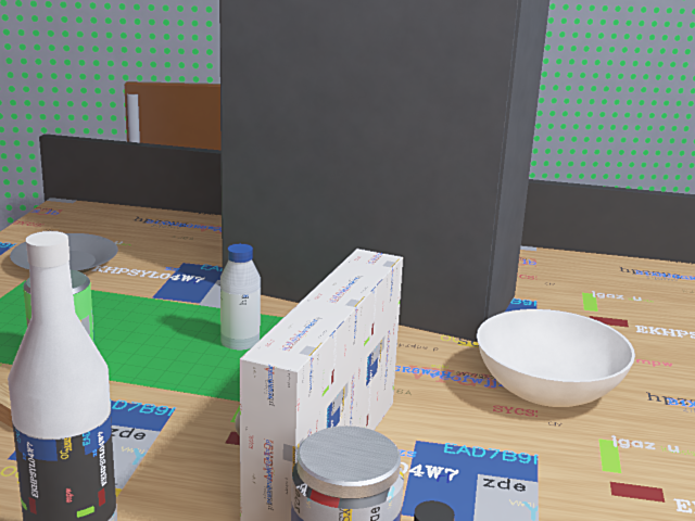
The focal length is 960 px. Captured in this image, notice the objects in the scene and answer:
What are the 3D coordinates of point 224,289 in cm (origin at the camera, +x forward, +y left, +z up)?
(118.4, 15.1, -3.5)

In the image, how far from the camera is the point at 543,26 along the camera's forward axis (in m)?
1.225

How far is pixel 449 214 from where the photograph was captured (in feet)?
3.956

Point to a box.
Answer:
(317, 376)

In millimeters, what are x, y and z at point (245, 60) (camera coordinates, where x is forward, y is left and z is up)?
(1243, 131, 259)

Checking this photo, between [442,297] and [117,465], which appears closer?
[117,465]

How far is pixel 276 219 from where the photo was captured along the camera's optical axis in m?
1.308

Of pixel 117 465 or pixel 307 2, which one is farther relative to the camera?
pixel 307 2

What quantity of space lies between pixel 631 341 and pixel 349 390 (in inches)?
19.95

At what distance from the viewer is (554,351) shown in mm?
1198

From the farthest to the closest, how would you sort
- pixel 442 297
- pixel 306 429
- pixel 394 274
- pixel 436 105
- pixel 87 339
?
pixel 442 297, pixel 436 105, pixel 394 274, pixel 306 429, pixel 87 339

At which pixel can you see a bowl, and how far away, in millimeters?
[554,356], 1195 millimeters

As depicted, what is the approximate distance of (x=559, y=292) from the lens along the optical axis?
1411mm

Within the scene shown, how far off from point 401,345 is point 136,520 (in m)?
0.452

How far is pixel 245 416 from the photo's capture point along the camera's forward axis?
828 mm

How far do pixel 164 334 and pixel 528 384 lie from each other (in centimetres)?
47.2

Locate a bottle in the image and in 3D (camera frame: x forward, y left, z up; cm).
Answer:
(240, 300), at (118.1, 13.1, -4.9)

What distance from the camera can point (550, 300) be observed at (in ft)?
4.544

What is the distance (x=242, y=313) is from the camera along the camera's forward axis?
118.8 cm

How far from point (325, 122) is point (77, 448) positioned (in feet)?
1.976
